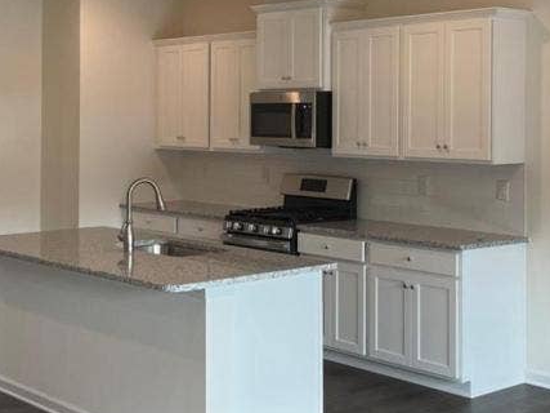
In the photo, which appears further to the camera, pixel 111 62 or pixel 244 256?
pixel 111 62

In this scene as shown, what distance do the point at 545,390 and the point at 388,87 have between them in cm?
201

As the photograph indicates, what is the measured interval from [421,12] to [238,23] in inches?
74.6

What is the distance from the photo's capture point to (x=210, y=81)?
7456 mm

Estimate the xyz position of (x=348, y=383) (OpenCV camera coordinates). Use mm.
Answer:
(434, 1031, 5762)

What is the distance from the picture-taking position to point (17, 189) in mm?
8013

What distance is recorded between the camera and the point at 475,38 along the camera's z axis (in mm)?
5373

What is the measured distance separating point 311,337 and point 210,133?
10.4ft

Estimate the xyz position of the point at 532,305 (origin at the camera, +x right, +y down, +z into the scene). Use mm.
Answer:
(1496, 570, 5624)

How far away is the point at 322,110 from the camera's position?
6.37m

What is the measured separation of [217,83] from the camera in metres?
7.40

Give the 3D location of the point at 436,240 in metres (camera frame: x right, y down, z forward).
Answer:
(0.90, 0.19, 5.42)

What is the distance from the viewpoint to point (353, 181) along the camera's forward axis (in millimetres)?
6634

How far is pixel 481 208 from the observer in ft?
19.1

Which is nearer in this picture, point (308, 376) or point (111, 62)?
point (308, 376)

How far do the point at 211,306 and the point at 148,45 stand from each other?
4.28 metres

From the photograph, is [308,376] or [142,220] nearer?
[308,376]

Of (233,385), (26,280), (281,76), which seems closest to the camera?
(233,385)

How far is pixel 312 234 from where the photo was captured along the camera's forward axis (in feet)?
20.2

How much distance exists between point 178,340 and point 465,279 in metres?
1.74

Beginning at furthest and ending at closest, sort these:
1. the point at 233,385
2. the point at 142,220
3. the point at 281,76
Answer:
the point at 142,220 > the point at 281,76 > the point at 233,385

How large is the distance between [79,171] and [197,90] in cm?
111

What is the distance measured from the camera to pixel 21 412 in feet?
17.0
